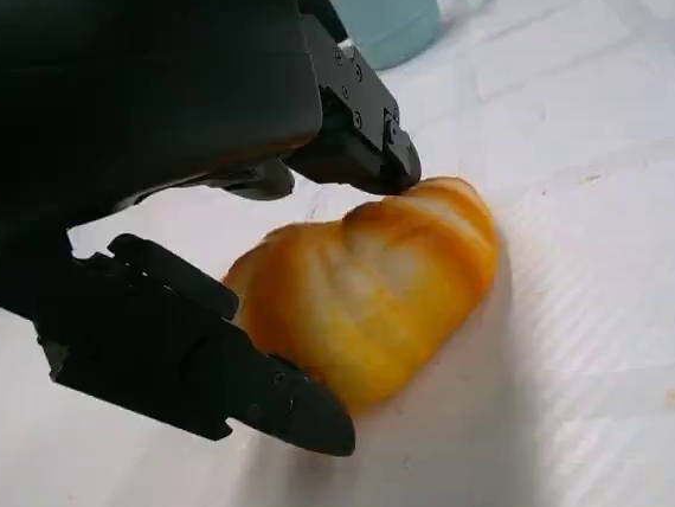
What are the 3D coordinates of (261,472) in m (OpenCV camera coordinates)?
(-0.026, 0.075, 0.157)

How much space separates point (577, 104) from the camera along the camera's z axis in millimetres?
224

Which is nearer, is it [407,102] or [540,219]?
[540,219]

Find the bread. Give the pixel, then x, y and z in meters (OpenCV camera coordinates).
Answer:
[377,282], at (0.012, 0.009, 0.143)

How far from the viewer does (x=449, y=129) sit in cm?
27.1

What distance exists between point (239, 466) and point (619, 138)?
0.646ft

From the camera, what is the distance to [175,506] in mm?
163

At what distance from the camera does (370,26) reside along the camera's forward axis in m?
0.388

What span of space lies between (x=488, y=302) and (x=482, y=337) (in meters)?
0.015

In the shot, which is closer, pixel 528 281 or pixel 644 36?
pixel 528 281

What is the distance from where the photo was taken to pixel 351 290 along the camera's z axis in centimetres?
14.2

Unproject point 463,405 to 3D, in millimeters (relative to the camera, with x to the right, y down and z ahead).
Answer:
(38, 46, 140)

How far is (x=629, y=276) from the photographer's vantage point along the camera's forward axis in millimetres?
144

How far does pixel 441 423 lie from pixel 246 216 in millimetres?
230

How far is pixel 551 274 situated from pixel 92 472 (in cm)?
21.1

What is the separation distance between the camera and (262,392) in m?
0.118

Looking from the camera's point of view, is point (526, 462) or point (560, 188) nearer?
point (526, 462)

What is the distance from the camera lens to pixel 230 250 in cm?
30.4
